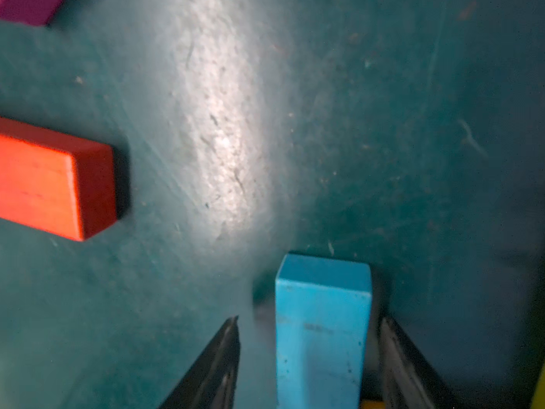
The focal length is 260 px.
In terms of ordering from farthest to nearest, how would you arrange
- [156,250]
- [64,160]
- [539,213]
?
[156,250] → [64,160] → [539,213]

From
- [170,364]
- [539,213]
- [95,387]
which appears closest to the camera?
[539,213]

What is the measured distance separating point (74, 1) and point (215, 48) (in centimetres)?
4.9

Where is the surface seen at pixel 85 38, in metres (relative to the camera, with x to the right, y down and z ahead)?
(-0.060, -0.051, 0.091)

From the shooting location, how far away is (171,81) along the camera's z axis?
87 millimetres

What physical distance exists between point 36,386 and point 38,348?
0.097 feet

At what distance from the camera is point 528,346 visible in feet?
0.271

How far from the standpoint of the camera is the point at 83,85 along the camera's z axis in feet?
0.318

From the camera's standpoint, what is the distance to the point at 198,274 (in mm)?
111

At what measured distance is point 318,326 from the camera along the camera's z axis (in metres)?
0.085

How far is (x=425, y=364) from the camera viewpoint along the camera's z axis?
0.069 meters

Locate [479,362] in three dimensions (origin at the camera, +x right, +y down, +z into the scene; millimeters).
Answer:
(76, 54, 89)

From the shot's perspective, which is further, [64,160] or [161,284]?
[161,284]

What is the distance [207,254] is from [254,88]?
61mm

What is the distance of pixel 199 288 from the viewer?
113 mm

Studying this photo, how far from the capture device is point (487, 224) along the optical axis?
0.073 meters

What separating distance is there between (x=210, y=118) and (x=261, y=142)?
0.018m

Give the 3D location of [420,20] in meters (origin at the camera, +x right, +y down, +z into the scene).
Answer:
(0.039, -0.045, 0.062)

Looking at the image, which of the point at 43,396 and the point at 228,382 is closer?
the point at 228,382

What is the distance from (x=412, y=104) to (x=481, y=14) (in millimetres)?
25

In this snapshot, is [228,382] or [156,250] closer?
[228,382]

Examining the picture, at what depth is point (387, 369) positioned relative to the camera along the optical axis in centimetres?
8.6

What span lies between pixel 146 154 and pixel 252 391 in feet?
0.350
